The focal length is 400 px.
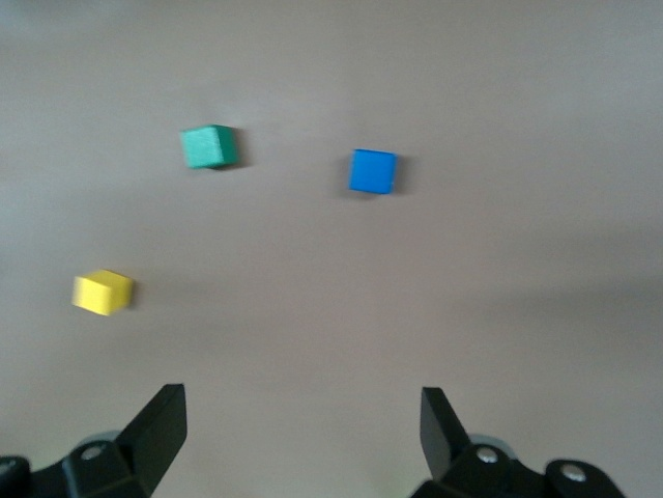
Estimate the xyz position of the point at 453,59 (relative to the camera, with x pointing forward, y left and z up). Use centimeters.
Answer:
(48.5, -14.5, 23.2)

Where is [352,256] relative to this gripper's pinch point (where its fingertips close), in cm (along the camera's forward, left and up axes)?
(39.9, -3.7, 5.1)

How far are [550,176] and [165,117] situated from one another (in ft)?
1.72

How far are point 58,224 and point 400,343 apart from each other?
573 mm

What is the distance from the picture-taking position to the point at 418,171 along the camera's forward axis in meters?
0.52

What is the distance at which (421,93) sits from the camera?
0.50 meters

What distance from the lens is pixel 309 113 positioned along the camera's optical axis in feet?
1.74

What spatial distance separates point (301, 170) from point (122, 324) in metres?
0.40

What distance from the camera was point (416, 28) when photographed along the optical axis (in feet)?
1.59

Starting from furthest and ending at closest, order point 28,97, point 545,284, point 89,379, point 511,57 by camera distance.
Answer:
1. point 89,379
2. point 28,97
3. point 545,284
4. point 511,57

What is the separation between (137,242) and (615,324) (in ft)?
2.26

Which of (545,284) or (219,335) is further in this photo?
(219,335)

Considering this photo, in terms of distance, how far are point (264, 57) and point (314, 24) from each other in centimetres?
7.7

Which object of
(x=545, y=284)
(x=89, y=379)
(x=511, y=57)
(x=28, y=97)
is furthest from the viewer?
(x=89, y=379)

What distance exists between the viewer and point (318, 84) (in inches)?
20.51

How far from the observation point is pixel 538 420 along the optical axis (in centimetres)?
56.3

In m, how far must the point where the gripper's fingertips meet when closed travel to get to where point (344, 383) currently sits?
0.47

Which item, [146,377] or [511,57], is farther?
[146,377]

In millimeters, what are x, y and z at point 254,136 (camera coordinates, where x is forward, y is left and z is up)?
(552, 110, 157)

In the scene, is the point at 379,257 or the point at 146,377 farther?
the point at 146,377

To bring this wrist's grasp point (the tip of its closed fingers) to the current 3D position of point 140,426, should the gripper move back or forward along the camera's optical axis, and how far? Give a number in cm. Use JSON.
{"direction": "back", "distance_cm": 4.5}

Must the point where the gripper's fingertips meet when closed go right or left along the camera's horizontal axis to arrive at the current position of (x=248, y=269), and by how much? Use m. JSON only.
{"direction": "left", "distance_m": 0.117}

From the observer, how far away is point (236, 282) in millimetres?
605

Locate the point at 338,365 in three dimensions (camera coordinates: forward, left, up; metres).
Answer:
(0.604, -0.006, -0.173)

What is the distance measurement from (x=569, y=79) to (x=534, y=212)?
15.9 cm

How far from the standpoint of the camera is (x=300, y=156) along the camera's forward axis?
0.55 meters

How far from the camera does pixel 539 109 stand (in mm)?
479
